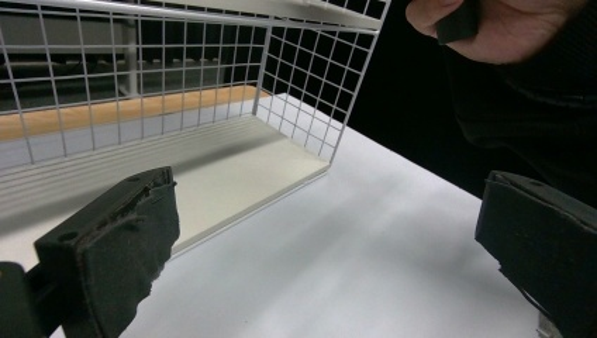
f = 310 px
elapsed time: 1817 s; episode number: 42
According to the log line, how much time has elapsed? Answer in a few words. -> 1817 s
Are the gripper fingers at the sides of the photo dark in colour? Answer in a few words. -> Yes, they are dark.
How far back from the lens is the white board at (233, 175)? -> 34.7 centimetres
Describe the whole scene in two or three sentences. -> A white wire-grid rack with a pale, flat base stands on a white surface. Two dark gripper fingers reach in from the left and right edges, and a person's hand holding something dark is at the top right. The background on the right is mostly black.
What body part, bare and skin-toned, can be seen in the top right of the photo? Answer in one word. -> Hand
